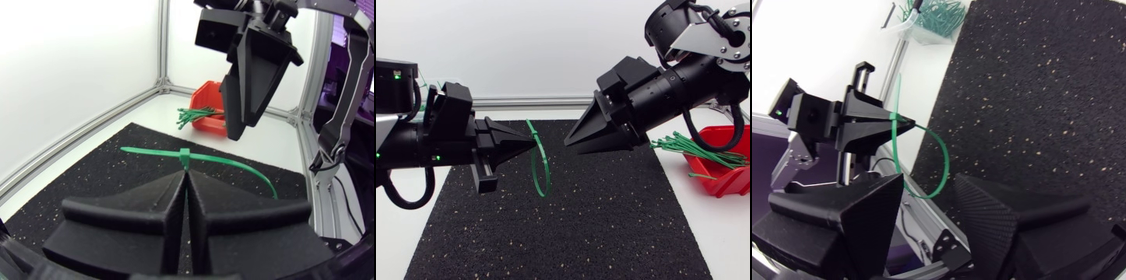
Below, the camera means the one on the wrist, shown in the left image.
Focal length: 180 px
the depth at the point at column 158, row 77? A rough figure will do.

around 0.87 meters

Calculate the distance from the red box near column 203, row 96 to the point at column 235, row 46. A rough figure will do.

around 0.49 meters

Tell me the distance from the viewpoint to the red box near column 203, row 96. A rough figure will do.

around 0.65 meters

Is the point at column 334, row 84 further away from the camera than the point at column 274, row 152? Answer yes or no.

yes

